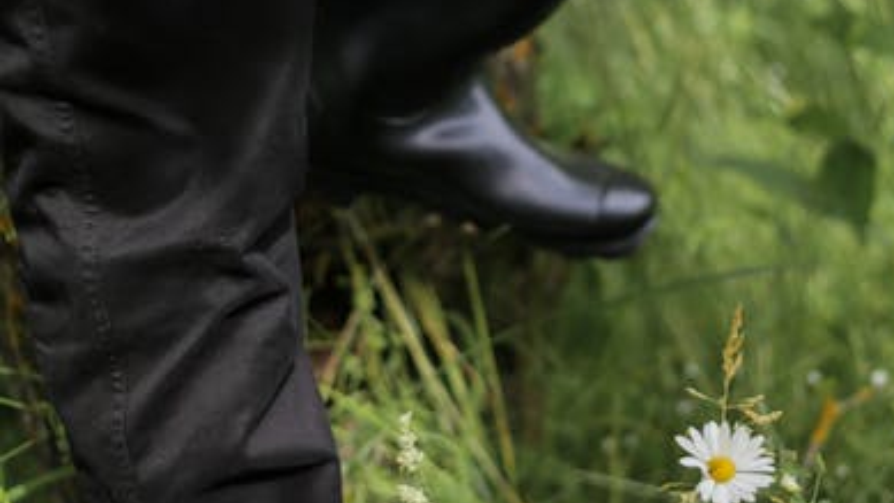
What would you say the width of the green leaf @ x=826, y=184 is?

~0.06 m.

Roughly how long would you say the green leaf @ x=826, y=184 is?

~0.14 m.

What's the distance to the boot sole @ x=474, y=212 from the camera position?

~1.82 m.

